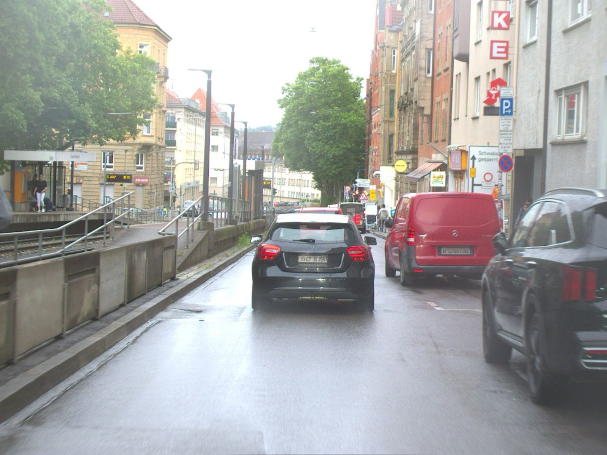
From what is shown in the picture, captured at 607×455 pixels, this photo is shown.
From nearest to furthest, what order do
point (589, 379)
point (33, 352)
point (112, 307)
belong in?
point (589, 379) < point (33, 352) < point (112, 307)

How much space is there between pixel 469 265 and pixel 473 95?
105 ft

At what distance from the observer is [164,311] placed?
1758cm

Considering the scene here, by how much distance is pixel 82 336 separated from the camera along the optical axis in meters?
13.7

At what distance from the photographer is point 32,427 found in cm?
944

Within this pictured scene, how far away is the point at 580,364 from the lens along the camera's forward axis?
918cm

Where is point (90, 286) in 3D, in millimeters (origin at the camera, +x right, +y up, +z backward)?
(-2246, -619, -13729)

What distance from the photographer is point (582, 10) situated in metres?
33.0

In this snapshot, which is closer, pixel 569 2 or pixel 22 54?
pixel 569 2

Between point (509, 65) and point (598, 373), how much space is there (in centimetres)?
3485

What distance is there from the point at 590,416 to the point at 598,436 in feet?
0.95

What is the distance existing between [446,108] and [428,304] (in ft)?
161

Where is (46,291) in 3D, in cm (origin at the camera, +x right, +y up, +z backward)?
(-228, -57, -1157)

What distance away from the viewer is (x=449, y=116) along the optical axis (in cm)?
6681

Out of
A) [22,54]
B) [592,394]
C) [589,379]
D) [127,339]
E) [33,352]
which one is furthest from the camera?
[22,54]

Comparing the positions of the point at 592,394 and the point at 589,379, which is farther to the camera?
the point at 592,394

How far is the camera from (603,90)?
2956cm

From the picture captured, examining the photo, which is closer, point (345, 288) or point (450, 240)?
point (345, 288)

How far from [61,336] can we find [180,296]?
23.9ft

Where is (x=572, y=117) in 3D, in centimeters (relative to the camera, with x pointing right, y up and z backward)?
(710, 288, -3418)

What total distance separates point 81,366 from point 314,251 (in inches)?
266

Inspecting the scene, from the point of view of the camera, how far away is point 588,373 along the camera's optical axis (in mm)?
9080

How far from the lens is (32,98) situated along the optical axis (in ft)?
220
